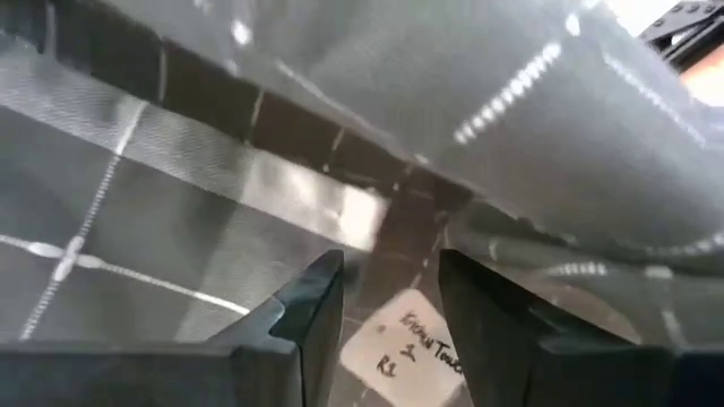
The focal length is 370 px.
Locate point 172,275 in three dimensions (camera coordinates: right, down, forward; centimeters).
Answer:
(-5.5, 2.1, 10.8)

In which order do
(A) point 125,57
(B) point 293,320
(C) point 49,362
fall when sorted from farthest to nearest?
1. (A) point 125,57
2. (B) point 293,320
3. (C) point 49,362

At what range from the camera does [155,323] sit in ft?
0.358

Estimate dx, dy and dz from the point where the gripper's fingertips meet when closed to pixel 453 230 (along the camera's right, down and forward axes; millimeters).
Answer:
(18, -10, 3)

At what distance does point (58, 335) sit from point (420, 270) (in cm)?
10.8

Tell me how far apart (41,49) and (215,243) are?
2.56 inches

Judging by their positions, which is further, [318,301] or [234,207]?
[234,207]

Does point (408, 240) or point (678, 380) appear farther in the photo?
point (408, 240)

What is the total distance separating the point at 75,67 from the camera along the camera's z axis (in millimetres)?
94

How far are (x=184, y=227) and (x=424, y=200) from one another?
71mm

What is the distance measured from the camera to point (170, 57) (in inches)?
3.62

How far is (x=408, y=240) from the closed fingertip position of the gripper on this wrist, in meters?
0.010

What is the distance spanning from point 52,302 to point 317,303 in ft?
0.282

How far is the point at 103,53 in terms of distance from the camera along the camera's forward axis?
0.092 metres

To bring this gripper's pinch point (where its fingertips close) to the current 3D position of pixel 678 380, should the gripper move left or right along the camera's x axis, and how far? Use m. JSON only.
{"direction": "right", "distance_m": 0.021}

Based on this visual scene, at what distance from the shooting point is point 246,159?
4.17 inches

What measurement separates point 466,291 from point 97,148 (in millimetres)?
102

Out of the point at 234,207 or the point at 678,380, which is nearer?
the point at 678,380

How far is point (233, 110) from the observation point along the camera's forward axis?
0.327 ft

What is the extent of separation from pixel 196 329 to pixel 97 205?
45 mm

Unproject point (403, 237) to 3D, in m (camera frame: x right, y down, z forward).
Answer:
(0.013, 0.011, 0.114)

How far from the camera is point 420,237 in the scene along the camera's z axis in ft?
0.376

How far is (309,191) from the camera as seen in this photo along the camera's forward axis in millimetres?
109

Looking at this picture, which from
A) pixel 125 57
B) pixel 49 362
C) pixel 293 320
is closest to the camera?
pixel 49 362

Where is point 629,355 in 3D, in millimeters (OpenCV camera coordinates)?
(31, 18, 42)

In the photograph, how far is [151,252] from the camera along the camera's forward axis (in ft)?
0.346
